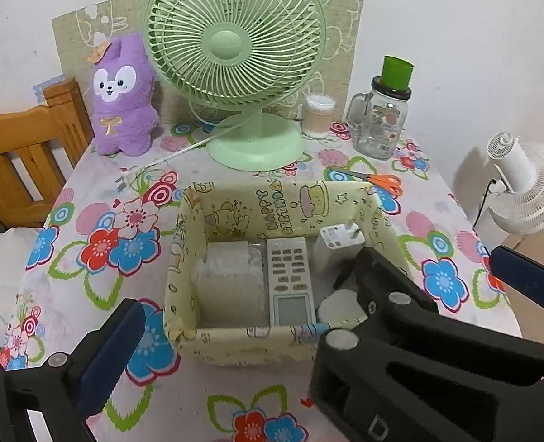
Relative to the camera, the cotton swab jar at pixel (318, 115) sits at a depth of 48.0 cm.
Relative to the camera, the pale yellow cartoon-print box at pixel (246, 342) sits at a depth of 17.1 cm.
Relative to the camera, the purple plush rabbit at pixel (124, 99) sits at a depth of 38.8 cm.
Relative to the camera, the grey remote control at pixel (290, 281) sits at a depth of 28.1 cm.
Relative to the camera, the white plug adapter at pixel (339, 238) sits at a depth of 27.8 cm.
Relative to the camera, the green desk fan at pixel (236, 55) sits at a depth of 26.2 cm.
